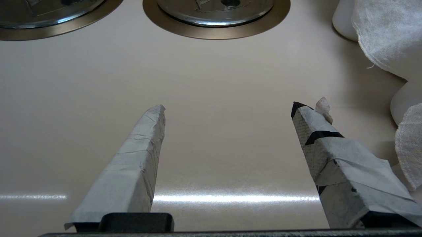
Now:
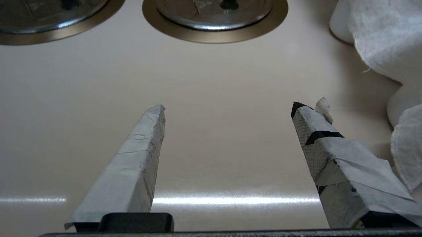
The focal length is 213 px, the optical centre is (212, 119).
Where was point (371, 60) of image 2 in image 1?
[375, 56]
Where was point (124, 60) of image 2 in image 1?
[124, 56]
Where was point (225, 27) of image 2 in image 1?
[226, 23]
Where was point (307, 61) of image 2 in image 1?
[309, 57]
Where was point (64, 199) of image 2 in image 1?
[65, 196]
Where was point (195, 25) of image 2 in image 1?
[196, 21]
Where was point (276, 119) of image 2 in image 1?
[277, 116]
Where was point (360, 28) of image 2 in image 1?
[364, 24]
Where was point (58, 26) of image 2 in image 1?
[58, 21]
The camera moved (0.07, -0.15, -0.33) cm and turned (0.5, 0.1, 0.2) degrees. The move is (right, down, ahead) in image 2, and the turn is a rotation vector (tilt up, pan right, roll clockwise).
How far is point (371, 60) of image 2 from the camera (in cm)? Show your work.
Match in image 1: (375, 56)
Lens distortion: small
With the camera's turn undone = (375, 56) rotated by (-0.5, -0.1, -0.2) degrees = (374, 58)
Shift in x = 374 - 371 = 3 px, too small to triangulate
Depth ~ 25.5 cm
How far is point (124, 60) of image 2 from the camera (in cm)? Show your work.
Match in image 1: (124, 56)
Lens distortion: small
With the camera's turn undone = (124, 56) rotated by (-0.5, -0.1, -0.2) degrees = (124, 58)
Shift in y = 58 - 60 = -2 px, too small to triangulate
Depth ~ 35.0 cm
